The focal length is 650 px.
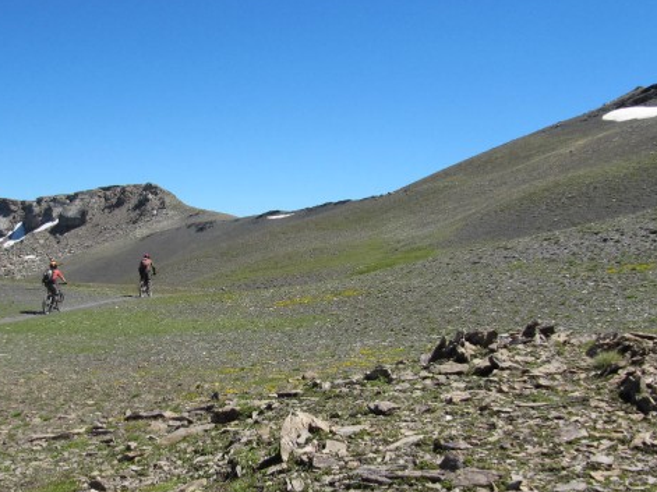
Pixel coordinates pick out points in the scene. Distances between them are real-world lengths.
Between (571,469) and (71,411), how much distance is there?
13287mm

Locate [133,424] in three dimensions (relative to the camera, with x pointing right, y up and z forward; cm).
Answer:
(-497, -456, 1595)

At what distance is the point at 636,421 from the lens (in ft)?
39.6

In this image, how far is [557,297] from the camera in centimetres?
3280

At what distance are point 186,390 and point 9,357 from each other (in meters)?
11.6

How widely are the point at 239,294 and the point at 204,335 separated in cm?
2166

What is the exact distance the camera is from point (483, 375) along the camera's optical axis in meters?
15.8

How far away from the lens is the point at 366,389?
53.1 feet

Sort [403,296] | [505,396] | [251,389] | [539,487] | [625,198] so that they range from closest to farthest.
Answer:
[539,487] → [505,396] → [251,389] → [403,296] → [625,198]

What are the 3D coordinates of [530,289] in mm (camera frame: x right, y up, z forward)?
(10428, -2366, 35735)

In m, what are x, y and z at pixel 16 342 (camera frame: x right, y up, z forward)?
(-15.67, -4.83, 31.01)

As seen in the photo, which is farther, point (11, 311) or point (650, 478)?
point (11, 311)

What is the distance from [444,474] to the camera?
10.1 meters

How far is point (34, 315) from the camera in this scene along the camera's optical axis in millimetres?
42462

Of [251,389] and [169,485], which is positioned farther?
[251,389]

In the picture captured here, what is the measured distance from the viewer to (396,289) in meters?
42.7

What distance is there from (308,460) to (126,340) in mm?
21930

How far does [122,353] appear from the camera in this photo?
27.3 metres

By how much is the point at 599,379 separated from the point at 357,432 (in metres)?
5.66

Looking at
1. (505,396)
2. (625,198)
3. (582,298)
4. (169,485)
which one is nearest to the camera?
(169,485)

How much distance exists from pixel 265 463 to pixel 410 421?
3247mm

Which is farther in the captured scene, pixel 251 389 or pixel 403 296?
pixel 403 296

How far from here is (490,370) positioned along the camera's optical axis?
15891 mm
